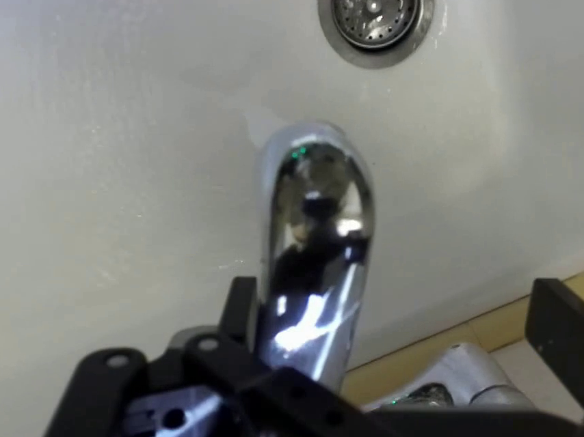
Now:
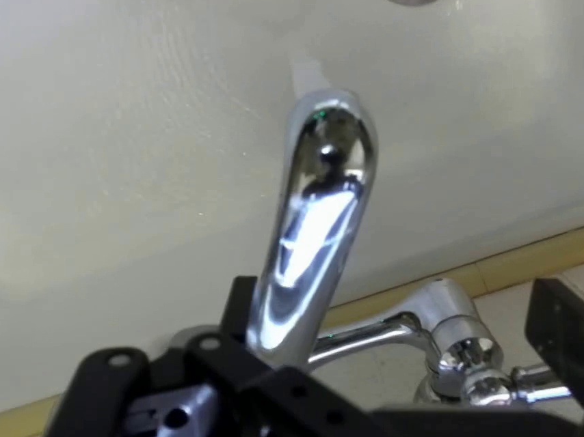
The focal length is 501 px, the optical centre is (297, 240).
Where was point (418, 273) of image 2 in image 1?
[408, 337]
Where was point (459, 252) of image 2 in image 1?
[448, 312]
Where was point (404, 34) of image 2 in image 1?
[368, 96]
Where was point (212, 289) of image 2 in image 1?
hidden
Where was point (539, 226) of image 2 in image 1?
[526, 280]
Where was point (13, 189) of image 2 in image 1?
out of view
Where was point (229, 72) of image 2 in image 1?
[191, 137]
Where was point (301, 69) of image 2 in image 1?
[267, 132]
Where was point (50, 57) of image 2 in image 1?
out of view
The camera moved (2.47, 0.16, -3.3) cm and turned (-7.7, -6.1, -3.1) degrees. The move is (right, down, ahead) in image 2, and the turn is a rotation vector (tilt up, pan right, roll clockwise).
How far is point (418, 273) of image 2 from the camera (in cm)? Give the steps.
Same point in image 1: (408, 337)
Lens distortion: small
Without the rotation = (408, 337) rotated by (7.7, 6.1, 3.1) degrees = (459, 278)
Disparity in x = 459 − 418 = 41 px
Pixels from centre = 459 − 297 = 162 px
Depth = (focal length × move right − pixels from centre × move ahead) / disparity = (501 × 2.47 − 162 × (-3.3)) / 41 = (1237.47 − (-534.6)) / 41 = 1772.07 / 41 = 43.2 cm
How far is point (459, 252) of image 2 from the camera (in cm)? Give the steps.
Same point in image 1: (448, 312)
Lens distortion: small
Without the rotation = (448, 312) rotated by (7.7, 6.1, 3.1) degrees = (504, 255)
Disparity in x = 504 − 459 = 45 px
Pixels from centre = 504 − 297 = 207 px
Depth = (focal length × move right − pixels from centre × move ahead) / disparity = (501 × 2.47 − 207 × (-3.3)) / 45 = (1237.47 − (-683.1)) / 45 = 1920.57 / 45 = 42.7 cm
